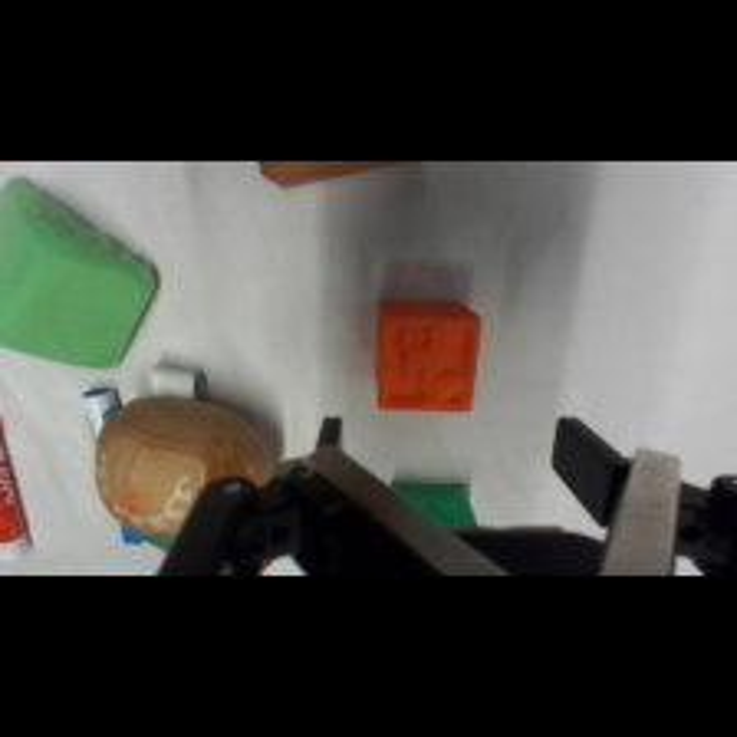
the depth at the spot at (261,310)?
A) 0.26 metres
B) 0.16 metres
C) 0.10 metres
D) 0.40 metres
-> A)
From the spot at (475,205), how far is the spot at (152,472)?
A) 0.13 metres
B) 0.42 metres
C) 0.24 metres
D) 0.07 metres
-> C)
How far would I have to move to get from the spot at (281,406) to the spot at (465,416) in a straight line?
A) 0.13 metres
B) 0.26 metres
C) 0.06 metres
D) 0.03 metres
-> A)
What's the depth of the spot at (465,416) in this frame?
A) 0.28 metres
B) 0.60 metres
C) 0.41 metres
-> A)
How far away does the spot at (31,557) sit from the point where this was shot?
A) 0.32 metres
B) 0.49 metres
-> A)
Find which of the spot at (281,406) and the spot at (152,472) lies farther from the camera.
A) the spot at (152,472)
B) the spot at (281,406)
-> B)
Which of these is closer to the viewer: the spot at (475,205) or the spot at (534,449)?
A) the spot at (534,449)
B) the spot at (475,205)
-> B)
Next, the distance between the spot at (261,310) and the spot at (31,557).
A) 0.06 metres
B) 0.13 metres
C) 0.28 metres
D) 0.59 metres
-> C)
